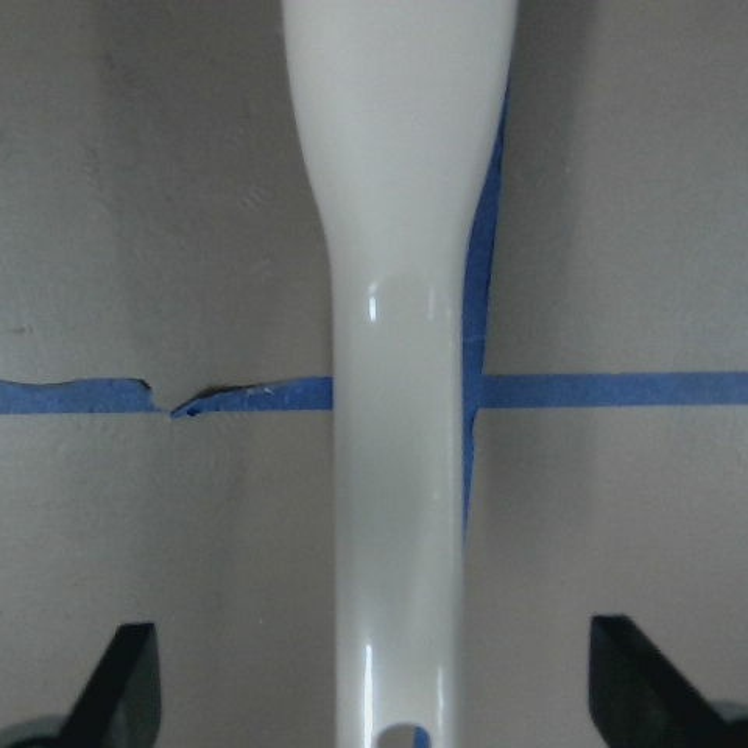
In the tool frame, what's the up-or-down component of the offset to the brush handle from the tool axis?
a. down: 11.0cm b. up: 11.0cm
=> b. up: 11.0cm
